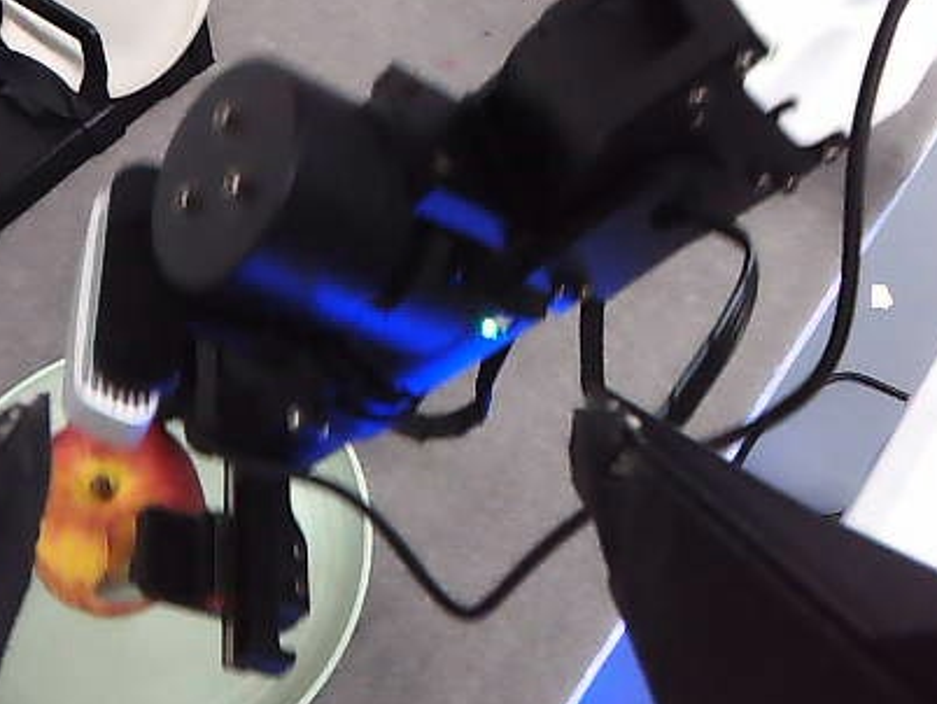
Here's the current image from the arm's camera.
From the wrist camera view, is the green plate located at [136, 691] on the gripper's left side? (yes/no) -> yes
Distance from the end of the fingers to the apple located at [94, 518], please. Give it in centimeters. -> 19.5 centimeters
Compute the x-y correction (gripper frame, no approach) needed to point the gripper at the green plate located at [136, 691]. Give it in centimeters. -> left 7.4 centimeters and down 26.8 centimeters
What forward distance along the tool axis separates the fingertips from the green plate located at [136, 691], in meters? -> 0.227 meters
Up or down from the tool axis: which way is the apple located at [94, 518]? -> down
